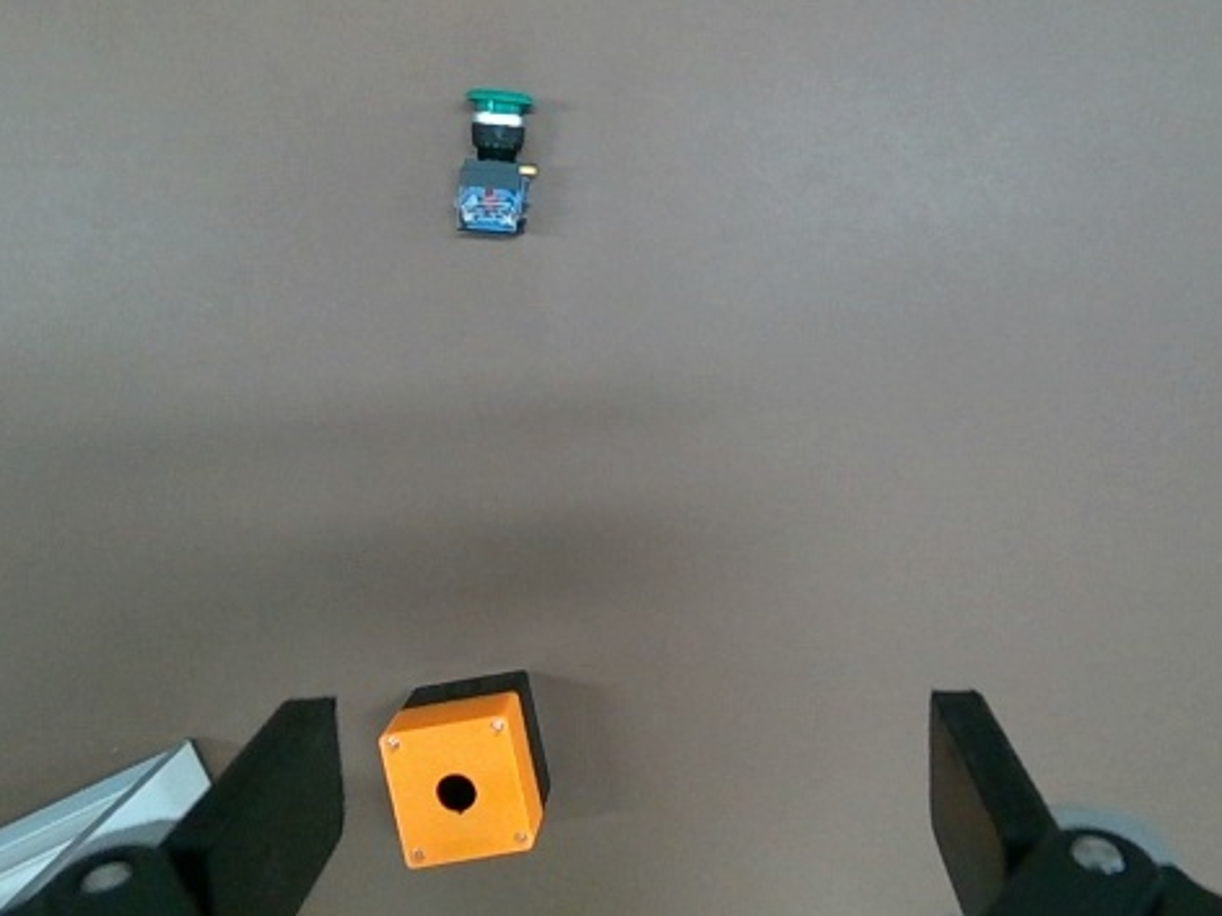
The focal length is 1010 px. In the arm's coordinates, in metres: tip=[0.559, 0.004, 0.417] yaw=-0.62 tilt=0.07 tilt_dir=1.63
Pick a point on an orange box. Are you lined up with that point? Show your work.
Orange box: at (463, 774)
Spot straight below the gripper: (706, 401)
Error right in the image ≈ -0.134 m
Error up in the image ≈ -0.198 m
Image right, in the arm's axes = (cos(yaw), sin(yaw)) = (cos(-0.62), sin(-0.62)) = (0.814, -0.581)
Image up, in the arm's axes = (-sin(yaw), cos(yaw)) = (0.581, 0.814)
Move = error right · image right + error up · image up = -0.134 · (0.814, -0.581) + (-0.198) · (0.581, 0.814) = (-0.224, -0.083) m
Target = tip + move = (0.559, 0.004) + (-0.224, -0.083) = (0.335, -0.079) m
Length of the move = √((-0.224)² + (-0.083)²) = 0.239 m
Lined up (within 0.02 m)? 0.239 ≥ 0.02, so no
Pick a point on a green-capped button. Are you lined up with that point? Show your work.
Green-capped button: at (494, 162)
Spot straight below the gripper: (706, 401)
Error right in the image ≈ -0.115 m
Error up in the image ≈ 0.137 m
Image right, in the arm's axes = (cos(yaw), sin(yaw)) = (cos(-0.62), sin(-0.62)) = (0.814, -0.581)
Image up, in the arm's axes = (-sin(yaw), cos(yaw)) = (0.581, 0.814)
Move = error right · image right + error up · image up = -0.115 · (0.814, -0.581) + 0.137 · (0.581, 0.814) = (-0.014, 0.178) m
Target = tip + move = (0.559, 0.004) + (-0.014, 0.178) = (0.545, 0.182) m
Length of the move = √((-0.014)² + 0.178²) = 0.179 m
Lined up (within 0.02 m)? 0.179 ≥ 0.02, so no
